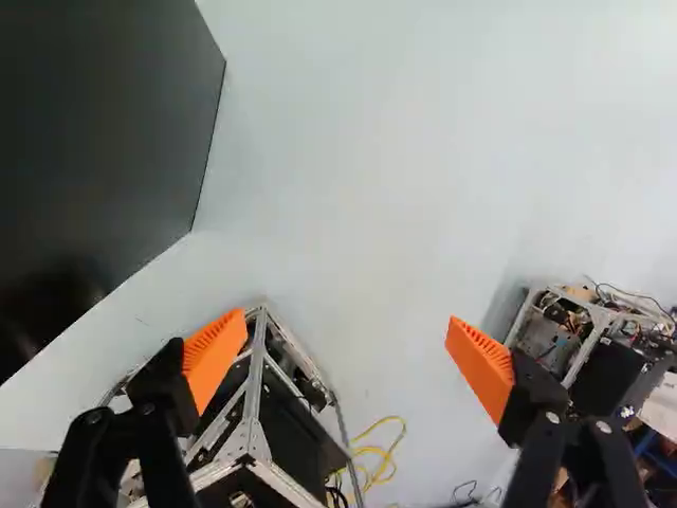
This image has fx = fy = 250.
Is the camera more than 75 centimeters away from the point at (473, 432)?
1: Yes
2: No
1: Yes
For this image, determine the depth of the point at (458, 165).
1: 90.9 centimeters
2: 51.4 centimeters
1: 90.9 centimeters
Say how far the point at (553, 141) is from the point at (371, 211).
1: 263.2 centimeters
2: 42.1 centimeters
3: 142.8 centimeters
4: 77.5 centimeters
4: 77.5 centimeters
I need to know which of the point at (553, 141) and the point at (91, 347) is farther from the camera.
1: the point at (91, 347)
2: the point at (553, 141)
2: the point at (553, 141)
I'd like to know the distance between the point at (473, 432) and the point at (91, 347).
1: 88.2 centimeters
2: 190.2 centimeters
2: 190.2 centimeters
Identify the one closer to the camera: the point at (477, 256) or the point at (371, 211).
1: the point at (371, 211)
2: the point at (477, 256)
1: the point at (371, 211)
